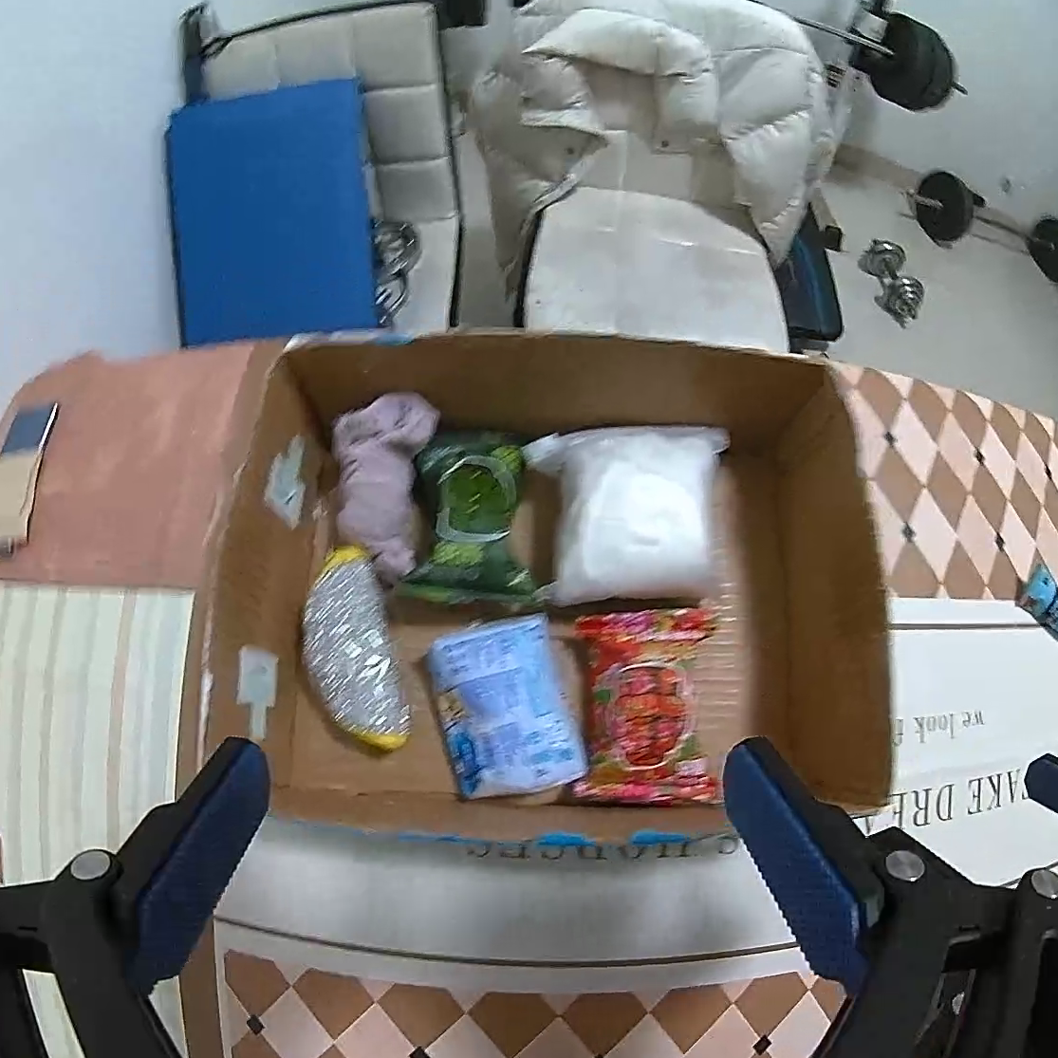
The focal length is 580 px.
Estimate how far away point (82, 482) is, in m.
0.406
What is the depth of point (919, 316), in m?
1.290
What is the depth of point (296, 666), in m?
0.343
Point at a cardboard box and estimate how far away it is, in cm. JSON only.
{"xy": [823, 539], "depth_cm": 30.5}
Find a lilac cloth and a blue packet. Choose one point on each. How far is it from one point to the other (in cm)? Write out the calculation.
Lilac cloth: pixel (381, 473), depth ≈ 33.1 cm
Blue packet: pixel (505, 705), depth ≈ 30.0 cm
Difference across the image ≈ 14.7 cm
Depth difference = 33.1 − 30.0 = 3.1 cm
Straight-line distance = √(difference across the image² + depth difference²) = √(14.7² + 3.1²) = 15.0 cm
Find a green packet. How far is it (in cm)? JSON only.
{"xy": [472, 520], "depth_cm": 32.5}
